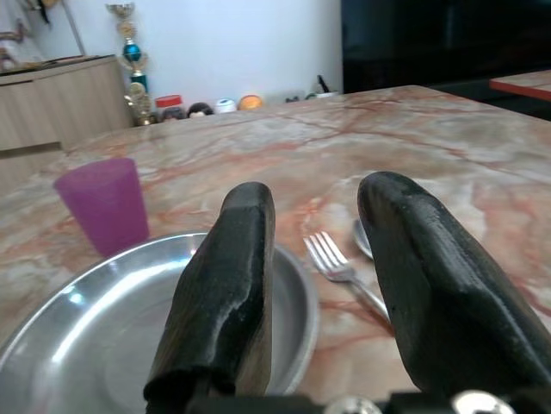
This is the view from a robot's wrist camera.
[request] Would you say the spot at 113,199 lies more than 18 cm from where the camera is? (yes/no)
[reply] yes
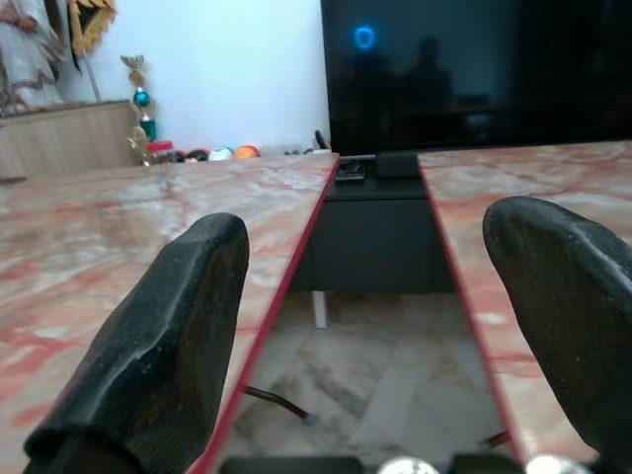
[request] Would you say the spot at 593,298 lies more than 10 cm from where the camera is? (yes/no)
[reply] no
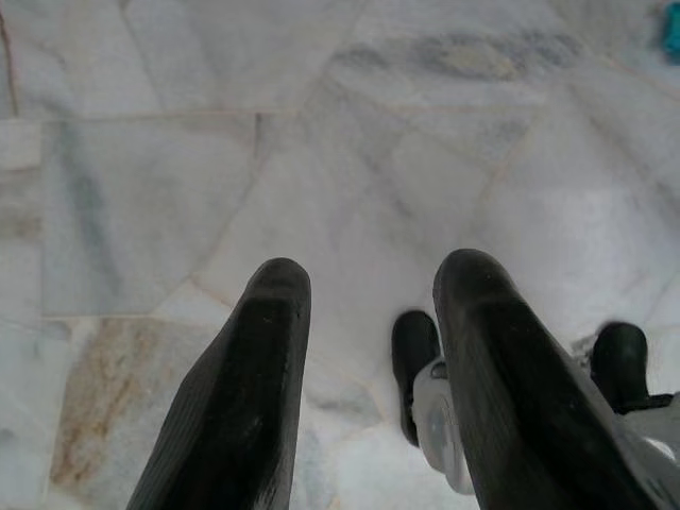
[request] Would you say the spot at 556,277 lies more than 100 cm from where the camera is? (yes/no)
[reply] no
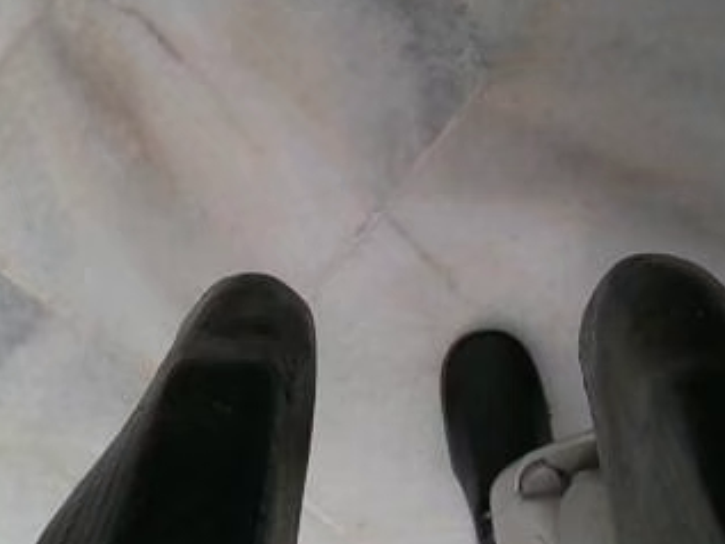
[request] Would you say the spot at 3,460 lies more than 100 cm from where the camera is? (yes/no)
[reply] no
